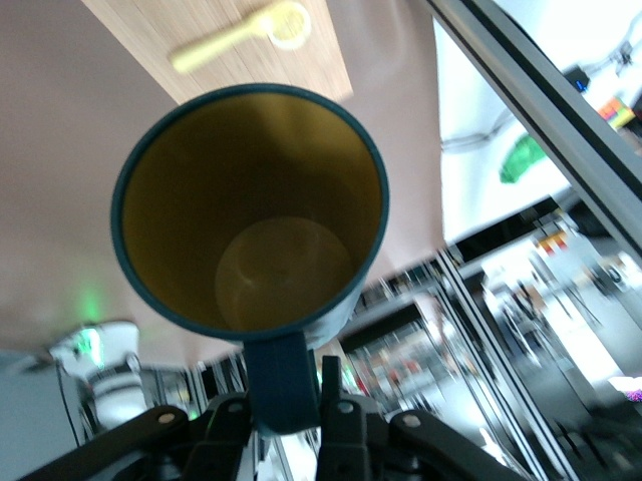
> Before I do anything, I need to know how wide the handle at (282, 370) is. Answer in a sentence.
I'd put it at 1.9 centimetres.
> How much distance separates the camera from the handle at (282, 370)? Tell me briefly.
Close to 11.0 centimetres.
> Quick one: depth of the cup? Tell me briefly.
Approximately 18.4 centimetres.
> how far away is the cup at (251, 202) from the handle at (282, 370)
Tell me briefly.
Roughly 9.6 centimetres.
